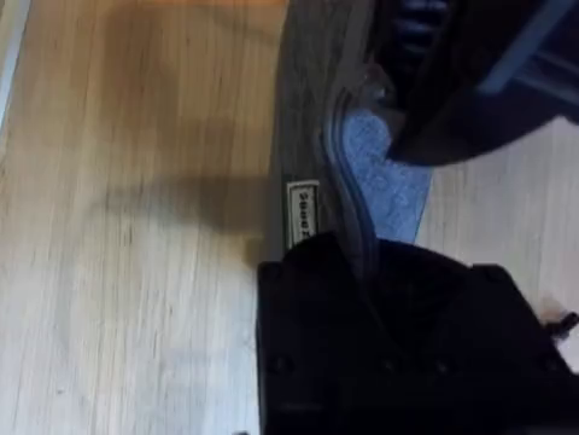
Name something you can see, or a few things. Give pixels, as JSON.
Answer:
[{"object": "small sewn label", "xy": [302, 214]}]

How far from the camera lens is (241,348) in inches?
10.20

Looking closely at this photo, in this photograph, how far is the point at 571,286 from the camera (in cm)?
27.1

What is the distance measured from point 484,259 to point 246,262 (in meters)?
0.14

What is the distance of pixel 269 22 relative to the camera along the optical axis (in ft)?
0.88

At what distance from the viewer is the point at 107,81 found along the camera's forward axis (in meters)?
0.26

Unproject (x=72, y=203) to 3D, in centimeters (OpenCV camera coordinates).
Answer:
(-13.2, -0.8, 25.8)

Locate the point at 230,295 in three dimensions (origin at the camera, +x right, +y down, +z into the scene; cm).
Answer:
(-3.5, 4.7, 26.0)

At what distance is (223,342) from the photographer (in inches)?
10.19

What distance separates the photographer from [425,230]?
0.27 m

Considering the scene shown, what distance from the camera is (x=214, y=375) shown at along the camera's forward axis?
0.845ft

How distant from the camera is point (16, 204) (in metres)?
0.26

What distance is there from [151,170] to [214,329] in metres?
0.10

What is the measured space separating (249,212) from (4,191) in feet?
0.50

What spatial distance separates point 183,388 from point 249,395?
39 millimetres
